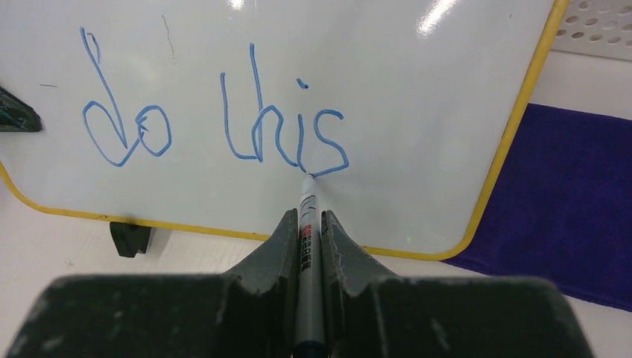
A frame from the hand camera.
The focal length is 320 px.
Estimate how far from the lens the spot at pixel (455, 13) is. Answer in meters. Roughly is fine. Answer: 0.16 m
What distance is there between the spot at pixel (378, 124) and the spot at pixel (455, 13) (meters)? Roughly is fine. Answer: 0.07 m
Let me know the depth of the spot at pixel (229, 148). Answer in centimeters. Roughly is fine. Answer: 21 cm
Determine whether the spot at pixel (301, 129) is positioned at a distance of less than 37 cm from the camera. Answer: yes
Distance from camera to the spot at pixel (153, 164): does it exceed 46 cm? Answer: no
